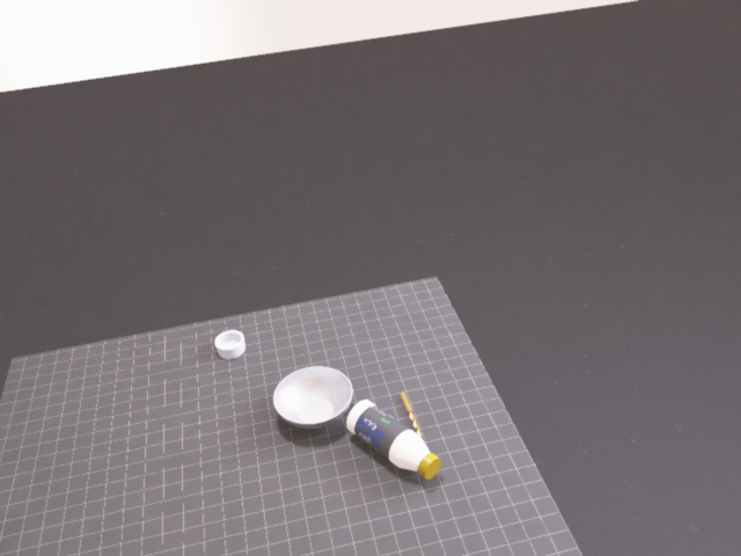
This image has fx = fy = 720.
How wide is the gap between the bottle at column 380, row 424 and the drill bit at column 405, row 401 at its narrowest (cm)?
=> 2
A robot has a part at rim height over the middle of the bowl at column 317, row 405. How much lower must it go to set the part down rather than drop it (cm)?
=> 3
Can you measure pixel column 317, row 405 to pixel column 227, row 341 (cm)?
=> 22
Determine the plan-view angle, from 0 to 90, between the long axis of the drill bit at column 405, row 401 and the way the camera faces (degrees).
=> 12
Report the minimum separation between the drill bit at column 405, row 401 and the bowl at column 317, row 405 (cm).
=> 7
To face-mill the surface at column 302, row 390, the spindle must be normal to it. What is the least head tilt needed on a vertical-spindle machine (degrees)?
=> 38
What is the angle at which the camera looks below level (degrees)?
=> 36
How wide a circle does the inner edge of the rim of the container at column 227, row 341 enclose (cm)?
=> 4
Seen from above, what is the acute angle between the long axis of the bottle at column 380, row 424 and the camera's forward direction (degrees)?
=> 42
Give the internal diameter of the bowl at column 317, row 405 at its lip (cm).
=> 11
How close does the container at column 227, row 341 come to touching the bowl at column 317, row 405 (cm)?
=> 13
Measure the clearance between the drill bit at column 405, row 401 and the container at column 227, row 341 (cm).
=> 27
